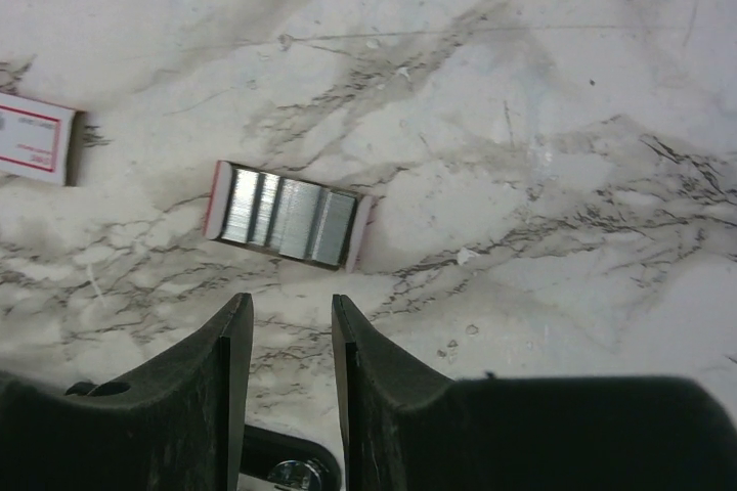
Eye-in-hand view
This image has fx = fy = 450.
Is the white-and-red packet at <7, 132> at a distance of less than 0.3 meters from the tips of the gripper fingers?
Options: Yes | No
Yes
